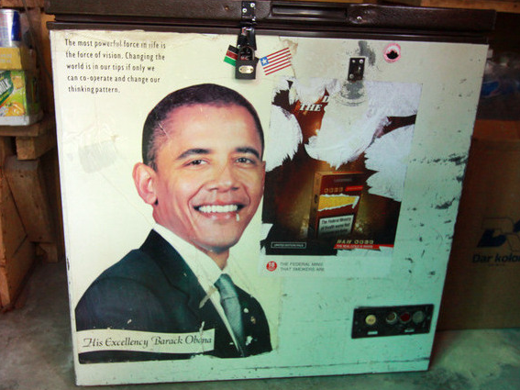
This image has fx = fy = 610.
(1) is the hasp latch thinner than 8.7 centimetres across
Write 1 for yes and 0 for no.
Solution: 1
(2) The hasp latch and the freezer lid: which is the larger item?
Solution: freezer lid
(3) Depth estimate for the freezer lid, please. Give it in centimetres. Leave out the unit.
Solution: 118
(4) Depth estimate for the 'dar kolor' cardboard box seen at 514,228, please. Give it in centimetres. Leave out the unit.
Solution: 156
